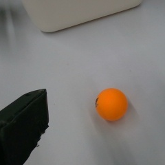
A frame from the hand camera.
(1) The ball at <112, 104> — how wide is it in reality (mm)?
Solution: 37
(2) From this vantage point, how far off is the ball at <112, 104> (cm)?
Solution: 16.6
